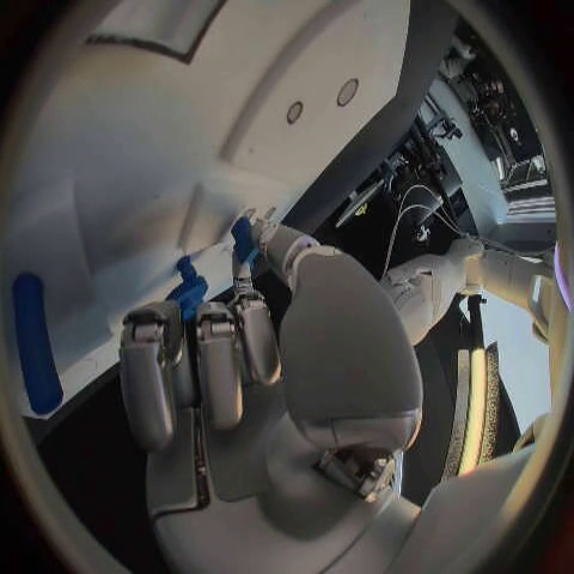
Is it the case that pixel 297,140 lies farther from the camera than pixel 200,146?
Yes
Measure the straight-line distance from pixel 206,176 to pixel 163,226. Use centimetres. Digits only.
3.7
How far is pixel 152,245 from where the picture was taken in centimetres? Digits only.
8.5
How far away does pixel 206,176 sit from the point where this was shot in centimetres? Digits only.
8.1
Pixel 200,146 to pixel 152,245, how far in centimetres? Digits only.
6.1
